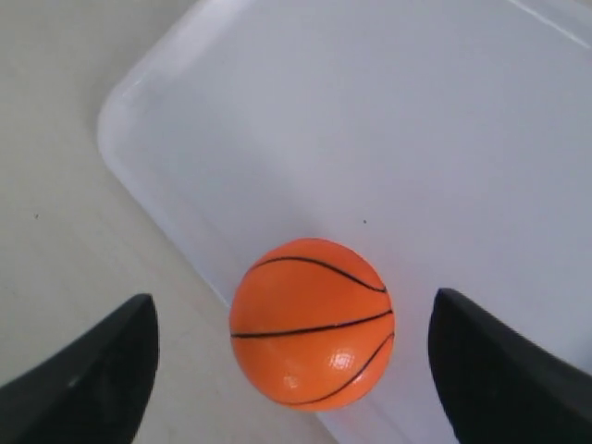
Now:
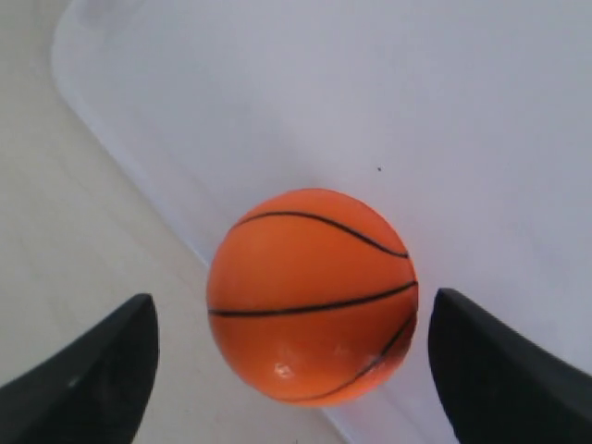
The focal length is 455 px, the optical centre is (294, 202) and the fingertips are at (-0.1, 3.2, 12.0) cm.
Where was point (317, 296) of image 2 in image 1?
[314, 318]
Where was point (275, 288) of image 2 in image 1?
[283, 313]
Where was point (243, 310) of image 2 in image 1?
[258, 333]
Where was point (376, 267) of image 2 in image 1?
[360, 299]
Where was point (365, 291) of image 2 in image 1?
[353, 317]
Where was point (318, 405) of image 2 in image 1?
[315, 410]
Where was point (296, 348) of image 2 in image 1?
[300, 361]
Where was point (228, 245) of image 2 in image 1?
[247, 283]
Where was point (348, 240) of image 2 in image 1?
[338, 279]
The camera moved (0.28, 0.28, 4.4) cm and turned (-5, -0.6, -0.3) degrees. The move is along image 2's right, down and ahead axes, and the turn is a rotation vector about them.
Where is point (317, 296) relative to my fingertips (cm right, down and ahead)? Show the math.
Match in image 1: (314, 318)
Lens distortion: small
Corrected for the turn = (314, 318) rotated by (5, 0.6, 0.3) degrees = (318, 277)
Disparity in y = 277 - 296 = -19 px
Pixels from centre = 277 - 202 = 75 px
Depth = (focal length * move down - pixels from centre * move ahead) / disparity = (455 * 0.28 - 75 * 4.4) / (-19) = (127.4 - 330) / (-19) = -202.6 / (-19) = 10.7 cm
Right of the camera = (x - centre x) * depth / focal length = (317 - 294) * 10.7 / 455 = 0.5 cm
Down from the camera = (y - centre y) * depth / focal length = (296 - 202) * 10.7 / 455 = 2.2 cm
From the fingertips = (right, down, depth) - fingertips = (0.5, 2.2, 10.7) - (-0.1, 3.2, 12.0) = (0.6, -1.0, -1.3) cm
Between the fingers? maybe
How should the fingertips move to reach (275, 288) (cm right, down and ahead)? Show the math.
Match in image 1: (283, 313)
Lens distortion: small
Corrected for the turn = (283, 313) rotated by (5, 0.6, 0.3) degrees = (287, 272)
Disparity in y = 272 - 288 = -16 px
Pixels from centre = 272 - 202 = 70 px
Depth = (focal length * move down - pixels from centre * move ahead) / disparity = (455 * 0.28 - 70 * 4.4) / (-16) = (127.4 - 308) / (-16) = -180.6 / (-16) = 11.3 cm
Right of the camera = (x - centre x) * depth / focal length = (275 - 294) * 11.3 / 455 = -0.5 cm
Down from the camera = (y - centre y) * depth / focal length = (288 - 202) * 11.3 / 455 = 2.1 cm
From the fingertips = (right, down, depth) - fingertips = (-0.5, 2.1, 11.3) - (-0.1, 3.2, 12.0) = (-0.4, -1.1, -0.7) cm
Between the fingers? maybe
